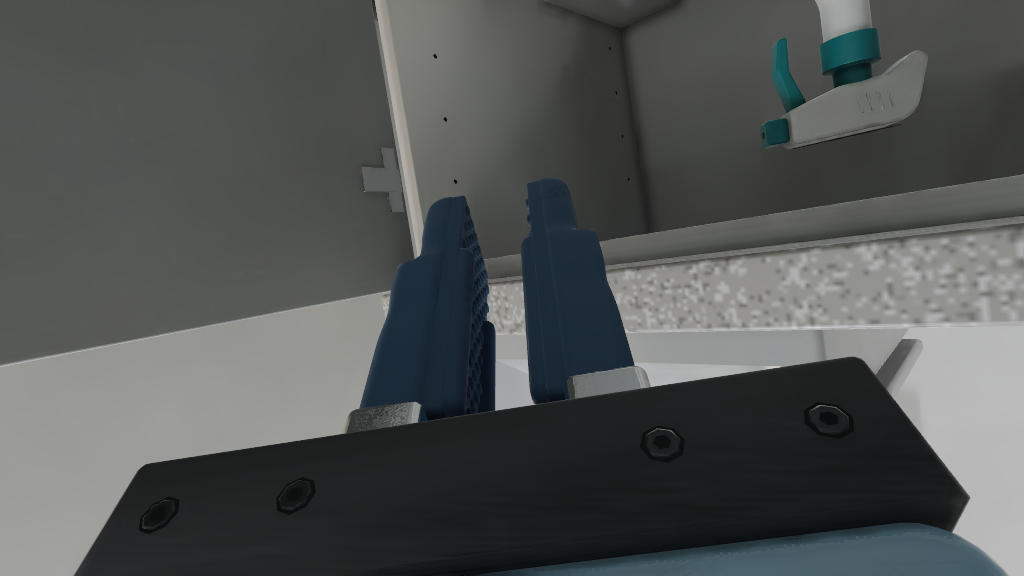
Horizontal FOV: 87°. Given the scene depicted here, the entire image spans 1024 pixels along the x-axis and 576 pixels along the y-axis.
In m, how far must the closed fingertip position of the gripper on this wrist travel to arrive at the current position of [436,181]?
0.408

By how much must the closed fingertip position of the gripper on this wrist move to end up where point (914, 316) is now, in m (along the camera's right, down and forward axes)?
(0.173, 0.028, 0.078)

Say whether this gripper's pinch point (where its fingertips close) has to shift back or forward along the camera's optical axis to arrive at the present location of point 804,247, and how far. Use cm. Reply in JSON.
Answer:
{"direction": "forward", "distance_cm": 10.6}

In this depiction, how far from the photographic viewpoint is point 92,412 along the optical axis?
2.378ft

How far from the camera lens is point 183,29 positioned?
357 millimetres

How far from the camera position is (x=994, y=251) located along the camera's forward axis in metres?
0.211

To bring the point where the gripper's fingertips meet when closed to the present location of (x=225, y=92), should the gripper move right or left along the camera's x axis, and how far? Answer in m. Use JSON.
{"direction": "left", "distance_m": 0.197}

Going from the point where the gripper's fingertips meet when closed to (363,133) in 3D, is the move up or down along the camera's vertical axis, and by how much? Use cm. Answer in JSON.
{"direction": "up", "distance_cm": 12.0}

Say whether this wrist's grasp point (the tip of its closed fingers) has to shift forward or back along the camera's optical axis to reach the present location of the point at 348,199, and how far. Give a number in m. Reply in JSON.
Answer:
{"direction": "forward", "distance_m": 0.304}

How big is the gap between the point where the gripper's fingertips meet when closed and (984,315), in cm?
20.1

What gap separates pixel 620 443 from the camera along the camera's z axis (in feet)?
0.201

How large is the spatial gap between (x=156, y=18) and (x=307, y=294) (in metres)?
0.202

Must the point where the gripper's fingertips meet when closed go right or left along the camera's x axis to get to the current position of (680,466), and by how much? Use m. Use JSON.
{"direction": "right", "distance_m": 0.020}

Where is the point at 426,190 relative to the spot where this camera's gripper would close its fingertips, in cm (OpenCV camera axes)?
(-8.2, -8.0, 38.1)

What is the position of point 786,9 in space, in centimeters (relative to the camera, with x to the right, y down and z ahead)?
(33.8, -34.3, 66.9)

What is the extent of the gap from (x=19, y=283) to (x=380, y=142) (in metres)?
0.285

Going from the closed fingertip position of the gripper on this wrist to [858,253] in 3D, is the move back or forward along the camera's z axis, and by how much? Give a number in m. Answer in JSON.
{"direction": "forward", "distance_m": 0.089}

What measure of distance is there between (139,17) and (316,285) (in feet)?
0.665

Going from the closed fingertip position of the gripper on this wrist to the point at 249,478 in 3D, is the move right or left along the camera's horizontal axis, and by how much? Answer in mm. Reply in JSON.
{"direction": "left", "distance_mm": 31}

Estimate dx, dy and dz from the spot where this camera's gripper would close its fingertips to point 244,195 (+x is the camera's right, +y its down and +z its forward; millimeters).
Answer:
(-186, -49, 228)
